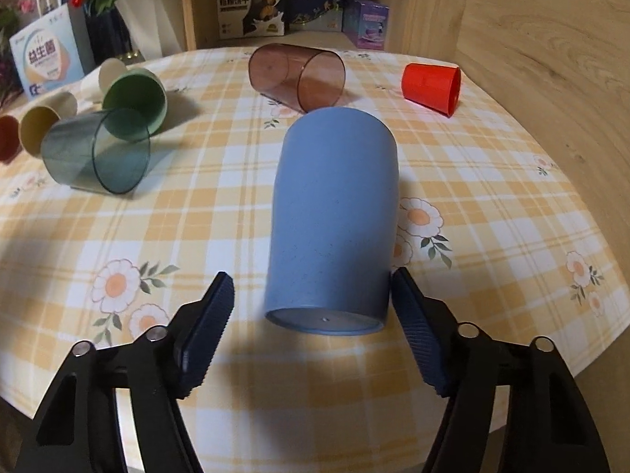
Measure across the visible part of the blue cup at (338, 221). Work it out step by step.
Actual size ≈ 5.7 cm
Opposite edges: (271, 216), (395, 226)
Size in pixels = √((395 − 271)² + (226 − 216)²) = 124 px
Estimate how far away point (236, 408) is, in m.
0.105
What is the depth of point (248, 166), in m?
0.223
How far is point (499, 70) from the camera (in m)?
0.361
